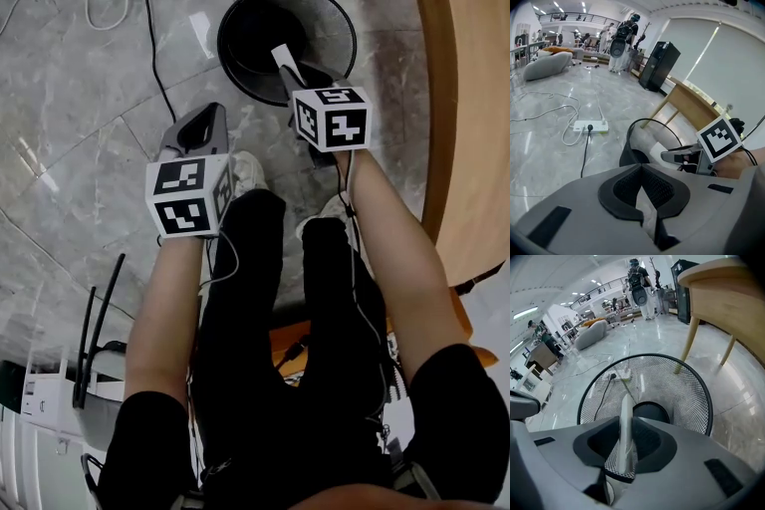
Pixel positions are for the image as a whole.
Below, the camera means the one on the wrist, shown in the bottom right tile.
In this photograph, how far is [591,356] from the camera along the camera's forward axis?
0.920 meters

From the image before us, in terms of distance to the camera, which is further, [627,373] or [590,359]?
[590,359]

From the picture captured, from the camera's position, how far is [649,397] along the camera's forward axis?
1.280ft

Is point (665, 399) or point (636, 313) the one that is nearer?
point (665, 399)

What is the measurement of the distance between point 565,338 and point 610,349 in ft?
14.197

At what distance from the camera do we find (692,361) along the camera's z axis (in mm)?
476

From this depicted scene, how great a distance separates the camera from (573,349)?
1.813 metres

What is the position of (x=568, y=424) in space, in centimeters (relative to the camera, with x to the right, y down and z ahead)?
(-47.4, 30.3, 35.9)

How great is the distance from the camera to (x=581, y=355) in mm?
1079

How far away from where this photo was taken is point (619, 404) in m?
0.397

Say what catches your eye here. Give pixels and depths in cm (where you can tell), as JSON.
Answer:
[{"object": "bin", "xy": [687, 384], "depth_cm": 38.7}, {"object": "strip", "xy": [626, 429]}]

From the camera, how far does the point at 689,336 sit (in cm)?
25.9

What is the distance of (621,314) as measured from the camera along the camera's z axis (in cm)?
247.6

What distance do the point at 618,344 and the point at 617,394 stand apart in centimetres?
75.3

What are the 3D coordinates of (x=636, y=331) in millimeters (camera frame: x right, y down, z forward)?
(8, -866, 1119)

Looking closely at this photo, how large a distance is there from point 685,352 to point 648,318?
1.850 meters

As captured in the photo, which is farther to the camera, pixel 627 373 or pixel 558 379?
pixel 558 379

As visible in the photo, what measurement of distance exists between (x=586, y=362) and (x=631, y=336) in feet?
2.403
